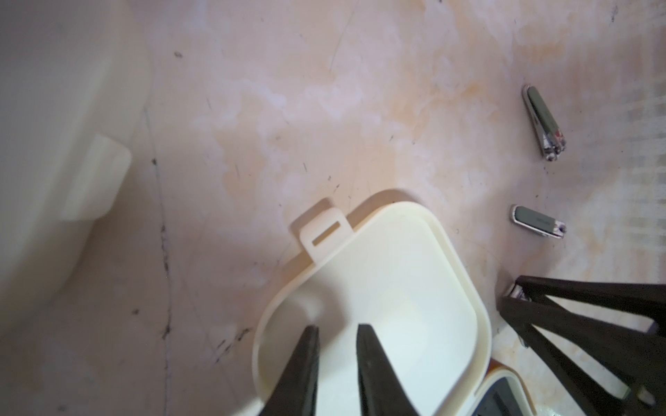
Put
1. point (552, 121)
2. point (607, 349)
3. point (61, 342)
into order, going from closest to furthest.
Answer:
point (61, 342) < point (607, 349) < point (552, 121)

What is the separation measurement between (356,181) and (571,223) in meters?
0.214

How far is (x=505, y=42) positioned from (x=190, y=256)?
0.687 ft

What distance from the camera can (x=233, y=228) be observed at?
8.5 centimetres

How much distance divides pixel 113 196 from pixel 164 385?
2.36 inches

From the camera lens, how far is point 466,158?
13.8 cm

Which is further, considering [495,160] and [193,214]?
[495,160]

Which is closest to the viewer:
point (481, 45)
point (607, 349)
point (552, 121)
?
point (607, 349)

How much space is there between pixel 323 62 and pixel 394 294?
0.347ft

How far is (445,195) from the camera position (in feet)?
0.431

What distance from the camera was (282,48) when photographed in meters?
0.090

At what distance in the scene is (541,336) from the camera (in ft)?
0.475

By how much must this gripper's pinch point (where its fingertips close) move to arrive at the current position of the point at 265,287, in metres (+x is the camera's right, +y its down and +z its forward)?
(-0.027, -0.021, -0.004)

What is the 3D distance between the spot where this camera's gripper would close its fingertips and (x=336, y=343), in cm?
1.3

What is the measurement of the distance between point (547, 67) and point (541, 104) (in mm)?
37

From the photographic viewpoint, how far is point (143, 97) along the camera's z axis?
0.070 metres

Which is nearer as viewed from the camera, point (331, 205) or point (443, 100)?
point (331, 205)

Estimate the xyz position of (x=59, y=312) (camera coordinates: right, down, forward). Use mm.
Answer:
(-79, 28, 66)

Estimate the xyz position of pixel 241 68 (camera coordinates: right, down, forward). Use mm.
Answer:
(-34, -46, 84)

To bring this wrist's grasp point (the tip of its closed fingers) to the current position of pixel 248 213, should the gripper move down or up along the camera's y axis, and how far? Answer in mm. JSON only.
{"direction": "up", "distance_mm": 48}

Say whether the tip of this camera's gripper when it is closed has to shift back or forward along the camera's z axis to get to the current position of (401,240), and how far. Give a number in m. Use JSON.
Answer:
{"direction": "forward", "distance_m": 0.023}

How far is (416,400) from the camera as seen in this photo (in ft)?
0.386

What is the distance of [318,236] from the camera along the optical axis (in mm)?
99

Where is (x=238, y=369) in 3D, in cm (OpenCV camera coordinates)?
(-3.6, 5.8, 8.8)

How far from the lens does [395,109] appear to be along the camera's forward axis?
114mm

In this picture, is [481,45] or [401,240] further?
[481,45]

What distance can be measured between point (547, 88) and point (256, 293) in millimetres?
238
